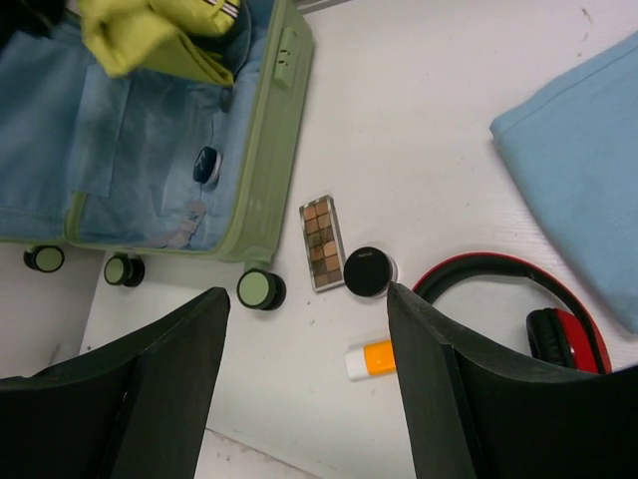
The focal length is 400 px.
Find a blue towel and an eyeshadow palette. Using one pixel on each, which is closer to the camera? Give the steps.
Blue towel: pixel (565, 144), depth ≈ 39.1 cm
Eyeshadow palette: pixel (324, 248), depth ≈ 54.1 cm
Compare the depths: 39.1 < 54.1
Closer: blue towel
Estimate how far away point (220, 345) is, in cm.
13.6
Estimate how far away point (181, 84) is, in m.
0.75
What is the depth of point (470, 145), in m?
0.47
